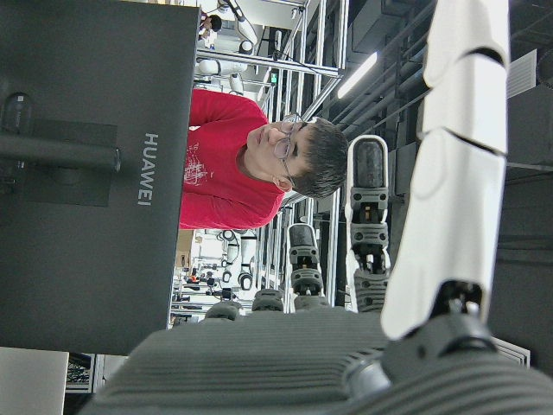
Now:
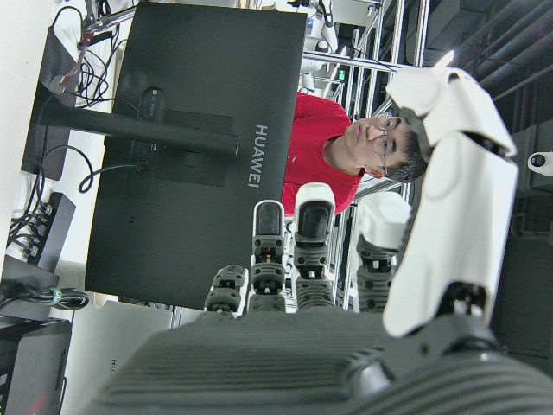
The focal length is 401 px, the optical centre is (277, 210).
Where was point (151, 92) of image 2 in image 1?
[16, 98]
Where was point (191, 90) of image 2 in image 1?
[65, 96]
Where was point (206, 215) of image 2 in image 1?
[90, 241]
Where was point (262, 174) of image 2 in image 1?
[154, 189]
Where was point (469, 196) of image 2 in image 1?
moved
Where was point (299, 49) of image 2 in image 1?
[191, 47]
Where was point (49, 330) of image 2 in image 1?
out of view
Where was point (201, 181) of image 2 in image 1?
[82, 202]
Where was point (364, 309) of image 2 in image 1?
on the gripper
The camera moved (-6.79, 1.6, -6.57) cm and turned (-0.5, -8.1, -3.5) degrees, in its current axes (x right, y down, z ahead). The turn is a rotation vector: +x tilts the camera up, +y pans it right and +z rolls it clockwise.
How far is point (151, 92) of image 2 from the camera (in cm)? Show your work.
Same point in image 1: (16, 98)
Lens distortion: small
Corrected for the turn = (16, 98) rotated by (0.5, 8.1, 3.5) degrees = (96, 90)
Shift in x = 96 − 151 = -55 px
Pixels from centre = 96 − 277 = -181 px
Depth = (focal length × move right − pixels from centre × move ahead) ÷ shift = (401 × (-6.79) − (-181) × (-6.57)) ÷ (-55) = (-2722.79 − 1189.17) ÷ (-55) = -3911.96 ÷ (-55) = 71.1 cm
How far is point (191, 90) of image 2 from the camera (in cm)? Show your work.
Same point in image 1: (65, 96)
Lens distortion: small
Corrected for the turn = (65, 96) rotated by (0.5, 8.1, 3.5) degrees = (139, 89)
Shift in x = 139 − 191 = -52 px
Pixels from centre = 139 − 277 = -138 px
Depth = (focal length × move right − pixels from centre × move ahead) ÷ shift = (401 × (-6.79) − (-138) × (-6.57)) ÷ (-52) = (-2722.79 − 906.66) ÷ (-52) = -3629.45 ÷ (-52) = 69.8 cm
